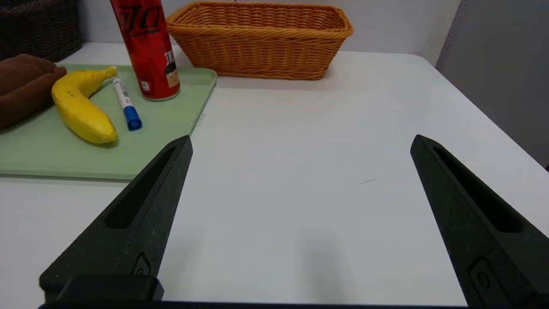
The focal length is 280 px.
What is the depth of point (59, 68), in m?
0.387
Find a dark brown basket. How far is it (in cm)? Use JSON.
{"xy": [40, 33], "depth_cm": 46.5}
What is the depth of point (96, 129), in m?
0.297
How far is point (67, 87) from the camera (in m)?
0.343
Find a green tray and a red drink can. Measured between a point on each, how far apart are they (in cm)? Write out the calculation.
Green tray: pixel (43, 150), depth ≈ 30.5 cm
Red drink can: pixel (140, 13), depth ≈ 32.5 cm
Gap in the image plane ≈ 18.9 cm
Depth gap = 32.5 − 30.5 = 2.0 cm
Straight-line distance = √(gap in the image plane² + depth gap²) = √(18.9² + 2.0²) = 19.0 cm
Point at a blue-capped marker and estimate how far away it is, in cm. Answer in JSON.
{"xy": [130, 113], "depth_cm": 34.3}
